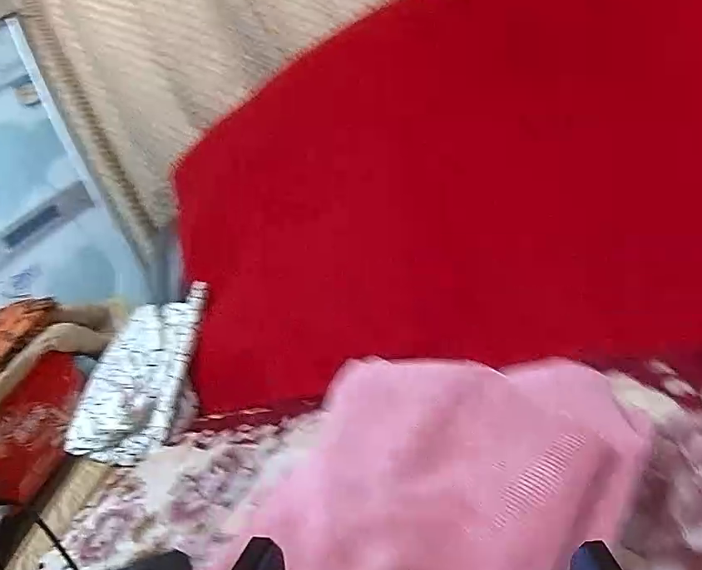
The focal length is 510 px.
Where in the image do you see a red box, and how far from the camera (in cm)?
(22, 421), 78.4 cm

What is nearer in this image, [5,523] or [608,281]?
[608,281]

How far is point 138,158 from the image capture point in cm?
131.0

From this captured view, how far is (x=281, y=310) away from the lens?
28.40 inches

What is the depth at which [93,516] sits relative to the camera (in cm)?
64.6

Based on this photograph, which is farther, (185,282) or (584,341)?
(185,282)

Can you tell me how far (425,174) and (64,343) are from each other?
0.748m

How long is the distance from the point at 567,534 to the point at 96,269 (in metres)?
1.425

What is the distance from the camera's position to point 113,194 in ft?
4.525

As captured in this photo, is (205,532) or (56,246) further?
(56,246)

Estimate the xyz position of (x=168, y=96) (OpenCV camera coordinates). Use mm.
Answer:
(-457, -487, 1161)

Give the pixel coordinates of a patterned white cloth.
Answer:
[137,379]

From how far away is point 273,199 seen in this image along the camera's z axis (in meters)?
0.774

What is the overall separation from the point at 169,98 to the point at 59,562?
103.5cm

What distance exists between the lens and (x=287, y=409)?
0.632 m

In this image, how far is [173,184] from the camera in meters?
1.058

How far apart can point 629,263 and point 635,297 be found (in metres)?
0.031

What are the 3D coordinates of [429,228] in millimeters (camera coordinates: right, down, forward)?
(85, -64, 558)

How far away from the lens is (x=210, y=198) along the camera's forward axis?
36.25 inches
